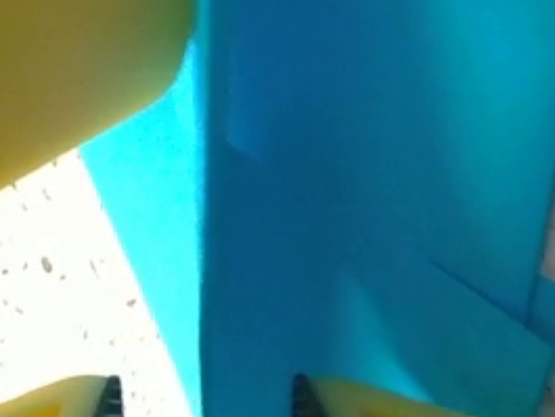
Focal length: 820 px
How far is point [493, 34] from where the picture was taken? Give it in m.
0.088 m
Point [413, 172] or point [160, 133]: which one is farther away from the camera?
Point [160, 133]
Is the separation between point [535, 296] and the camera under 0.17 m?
Yes
